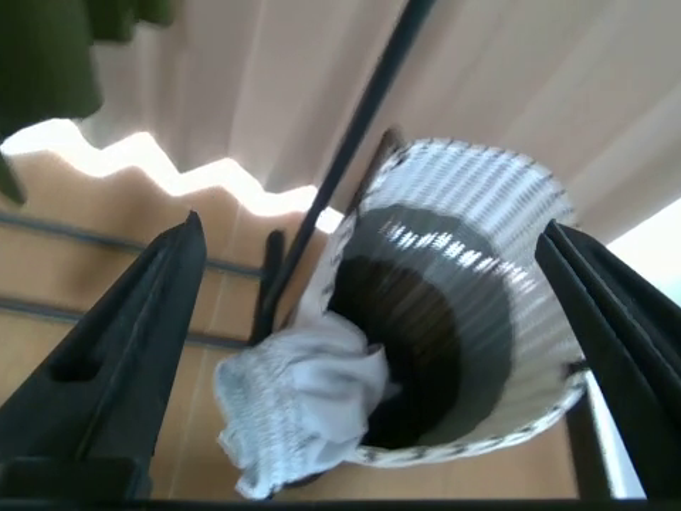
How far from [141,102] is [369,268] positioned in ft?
1.60

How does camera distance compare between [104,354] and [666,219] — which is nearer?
[104,354]

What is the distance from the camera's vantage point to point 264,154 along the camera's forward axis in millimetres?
900

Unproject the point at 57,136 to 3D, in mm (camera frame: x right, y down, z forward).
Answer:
(-507, -212, 818)

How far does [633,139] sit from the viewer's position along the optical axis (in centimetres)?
82.3

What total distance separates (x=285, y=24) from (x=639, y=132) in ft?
2.10

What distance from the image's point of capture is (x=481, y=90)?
77.9cm

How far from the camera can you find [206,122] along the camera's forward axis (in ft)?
2.71

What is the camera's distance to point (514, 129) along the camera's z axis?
2.839ft

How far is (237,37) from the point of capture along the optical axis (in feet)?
2.24

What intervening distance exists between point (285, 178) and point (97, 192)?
1.169 ft

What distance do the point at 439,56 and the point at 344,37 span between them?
0.504 feet

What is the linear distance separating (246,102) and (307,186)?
0.823ft

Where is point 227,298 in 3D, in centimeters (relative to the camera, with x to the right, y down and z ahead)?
(-21.5, 8.3, 87.8)

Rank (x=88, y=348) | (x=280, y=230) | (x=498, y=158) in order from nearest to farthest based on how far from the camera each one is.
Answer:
(x=88, y=348) → (x=498, y=158) → (x=280, y=230)

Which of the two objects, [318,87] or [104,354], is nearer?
[104,354]

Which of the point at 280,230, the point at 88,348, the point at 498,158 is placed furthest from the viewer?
the point at 280,230

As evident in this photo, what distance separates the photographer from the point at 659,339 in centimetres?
11.4

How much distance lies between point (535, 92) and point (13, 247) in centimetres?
89.3

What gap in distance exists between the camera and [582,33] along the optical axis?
2.269 ft

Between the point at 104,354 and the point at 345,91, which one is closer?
the point at 104,354

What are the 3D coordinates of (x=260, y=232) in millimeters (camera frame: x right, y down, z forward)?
(-168, -49, 966)

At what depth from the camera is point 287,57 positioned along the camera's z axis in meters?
0.72
